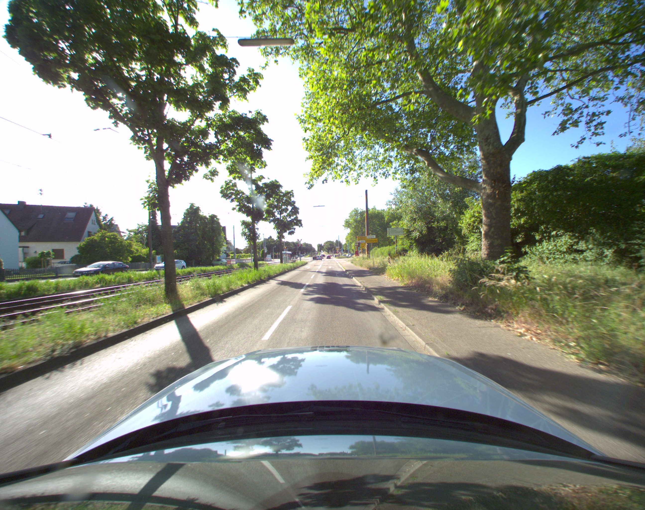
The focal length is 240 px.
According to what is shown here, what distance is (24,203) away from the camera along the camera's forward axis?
35.3m

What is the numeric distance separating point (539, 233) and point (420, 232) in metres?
11.8

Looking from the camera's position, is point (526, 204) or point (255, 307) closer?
point (255, 307)

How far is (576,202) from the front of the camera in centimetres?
900

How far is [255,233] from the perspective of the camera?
1807 centimetres

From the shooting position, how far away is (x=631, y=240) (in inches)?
322

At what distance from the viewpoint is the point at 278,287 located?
1198 centimetres

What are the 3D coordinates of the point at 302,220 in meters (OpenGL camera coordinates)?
(-2.78, 3.69, -27.51)

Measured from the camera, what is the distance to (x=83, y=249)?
94.0ft

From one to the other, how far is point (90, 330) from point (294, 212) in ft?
81.3

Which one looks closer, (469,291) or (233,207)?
(469,291)

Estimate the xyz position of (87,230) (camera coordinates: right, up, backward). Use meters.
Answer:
(-36.86, 3.52, -37.14)

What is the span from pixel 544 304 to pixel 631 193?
27.3 ft

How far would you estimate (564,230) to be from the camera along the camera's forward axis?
423 inches

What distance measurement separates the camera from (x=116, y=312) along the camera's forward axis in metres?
6.37

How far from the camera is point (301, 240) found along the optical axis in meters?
42.0

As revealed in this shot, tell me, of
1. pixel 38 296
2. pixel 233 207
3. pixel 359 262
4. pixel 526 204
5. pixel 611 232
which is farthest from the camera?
pixel 359 262

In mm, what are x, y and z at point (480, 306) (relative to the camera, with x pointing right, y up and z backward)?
(3507, -1184, -5515)

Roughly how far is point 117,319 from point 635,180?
53.8 ft

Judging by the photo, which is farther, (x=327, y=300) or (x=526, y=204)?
(x=526, y=204)

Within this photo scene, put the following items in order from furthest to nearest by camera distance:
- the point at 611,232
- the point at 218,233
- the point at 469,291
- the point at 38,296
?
the point at 218,233, the point at 38,296, the point at 611,232, the point at 469,291

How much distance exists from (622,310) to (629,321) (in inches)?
6.1

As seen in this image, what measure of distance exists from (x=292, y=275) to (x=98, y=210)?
5043cm
